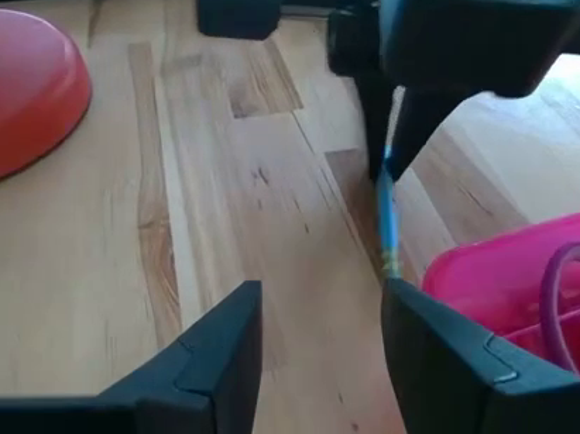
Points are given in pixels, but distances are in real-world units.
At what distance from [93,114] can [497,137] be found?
245 millimetres

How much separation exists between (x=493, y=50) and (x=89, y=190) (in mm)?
200

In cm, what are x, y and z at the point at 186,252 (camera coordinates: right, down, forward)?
(-4.9, 1.7, 21.5)

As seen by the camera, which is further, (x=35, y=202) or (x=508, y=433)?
(x=35, y=202)

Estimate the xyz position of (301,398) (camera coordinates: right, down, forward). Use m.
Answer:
(0.004, 0.069, 0.173)

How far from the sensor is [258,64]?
31.9 cm

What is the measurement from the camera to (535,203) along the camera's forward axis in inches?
9.55

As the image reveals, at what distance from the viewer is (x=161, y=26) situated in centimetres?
34.9

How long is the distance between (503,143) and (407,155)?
85 mm

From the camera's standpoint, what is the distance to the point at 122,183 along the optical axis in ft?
0.792

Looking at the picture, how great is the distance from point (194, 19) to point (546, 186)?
27.7 cm

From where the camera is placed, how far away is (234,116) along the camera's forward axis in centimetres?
28.1

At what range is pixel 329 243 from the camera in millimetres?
221

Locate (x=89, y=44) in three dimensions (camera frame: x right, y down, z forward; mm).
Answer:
(-147, -127, 330)

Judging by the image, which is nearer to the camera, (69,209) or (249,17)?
(249,17)

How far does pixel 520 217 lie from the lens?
23.6 centimetres

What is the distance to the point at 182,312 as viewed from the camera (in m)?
0.194

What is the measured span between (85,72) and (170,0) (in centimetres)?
12.9

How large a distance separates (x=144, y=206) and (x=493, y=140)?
0.203 meters

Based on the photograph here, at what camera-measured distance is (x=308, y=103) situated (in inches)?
11.50

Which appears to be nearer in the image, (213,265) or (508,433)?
(508,433)

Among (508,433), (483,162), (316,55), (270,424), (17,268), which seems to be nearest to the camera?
(508,433)

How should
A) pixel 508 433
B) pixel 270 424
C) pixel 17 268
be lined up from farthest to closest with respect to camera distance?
pixel 17 268
pixel 270 424
pixel 508 433
